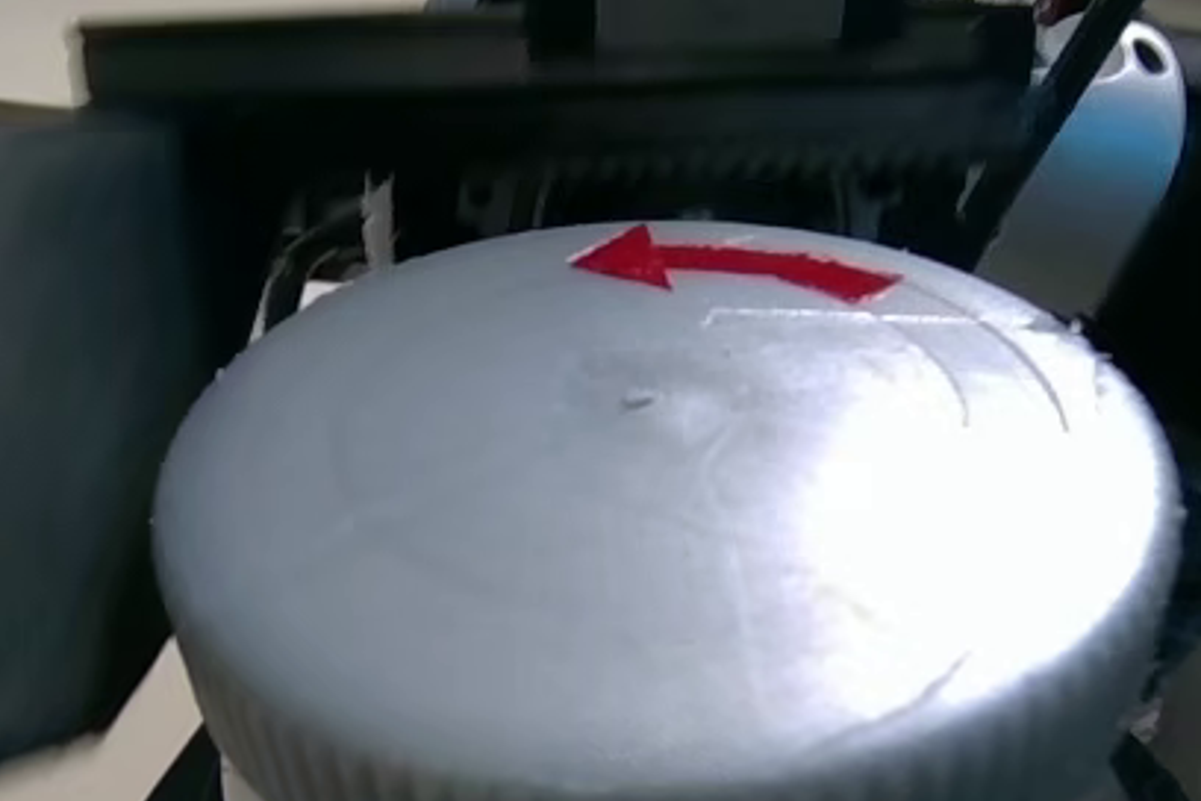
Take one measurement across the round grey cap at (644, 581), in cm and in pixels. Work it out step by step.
True size ≈ 5.6 cm
Opposite edges: (163, 581), (1167, 581)
Size in the image = 1167 - 163 = 1004 px
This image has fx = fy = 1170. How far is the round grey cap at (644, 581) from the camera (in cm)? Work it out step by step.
Distance = focal length * true size / size in the image = 1170 * 5.6 / 1004 = 6.5 cm
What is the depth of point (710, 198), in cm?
11.6
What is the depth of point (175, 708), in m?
0.34
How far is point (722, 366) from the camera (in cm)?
7.7
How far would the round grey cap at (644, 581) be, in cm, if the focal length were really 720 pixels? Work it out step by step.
Distance = focal length * true size / size in the image = 720 * 5.6 / 1004 = 4.0 cm
